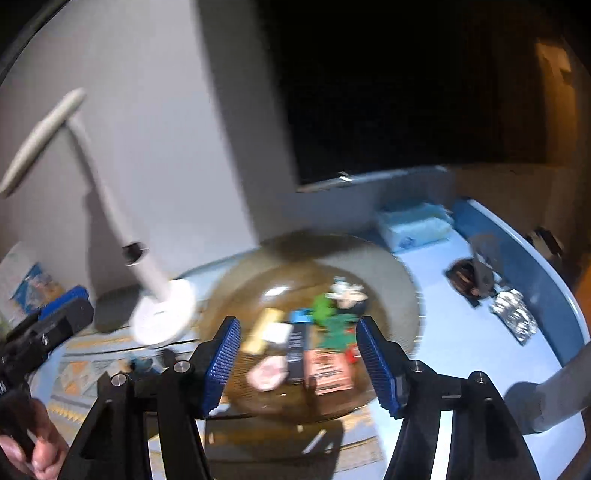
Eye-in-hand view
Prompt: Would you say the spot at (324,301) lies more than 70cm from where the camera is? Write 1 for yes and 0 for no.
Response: 0

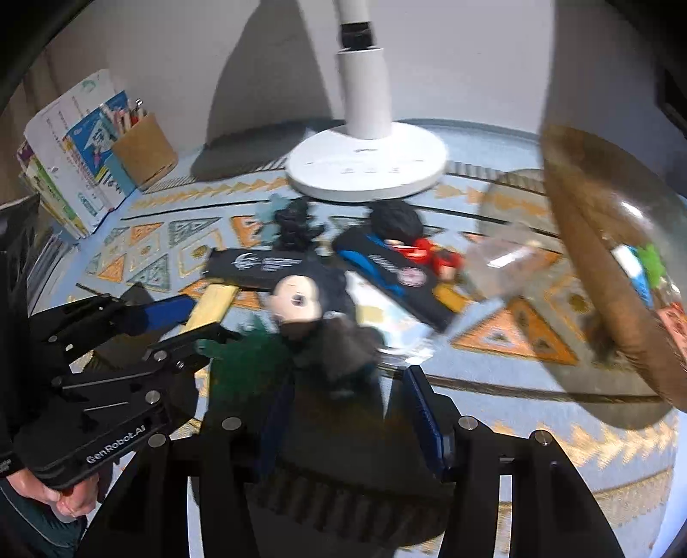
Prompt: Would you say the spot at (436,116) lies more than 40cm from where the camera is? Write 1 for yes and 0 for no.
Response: 0

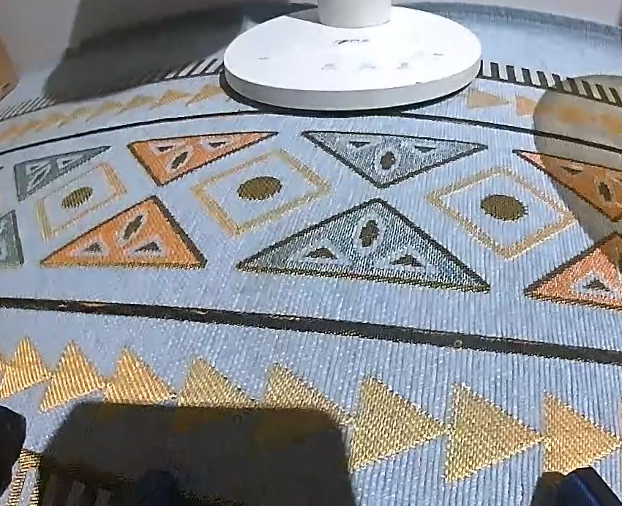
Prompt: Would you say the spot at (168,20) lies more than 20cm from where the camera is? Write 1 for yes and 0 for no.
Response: 1

